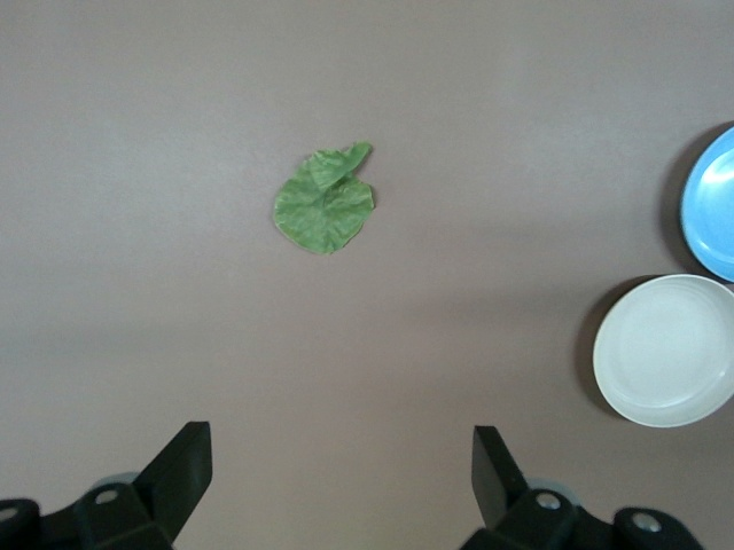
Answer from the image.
What's the depth of the spot at pixel <53, 368> in this frame? Round it. Answer in a sentence.
It's roughly 22 inches from the lens.
please estimate depth for the spot at pixel <168, 304>
Round it. Tell me briefly.
22 inches, roughly.
Now find how far the spot at pixel <168, 304> is from the spot at pixel <189, 398>. Round it. Tell me briefly.
Straight line: 5 inches.
Where along the depth axis is the spot at pixel <676, 171>, counting from the camera? Round it. Tell me briefly.
Roughly 21 inches from the viewpoint.
In this picture, how far from the camera is the spot at pixel <666, 130>? Round it. Answer in a sentence.
That's 21 inches.
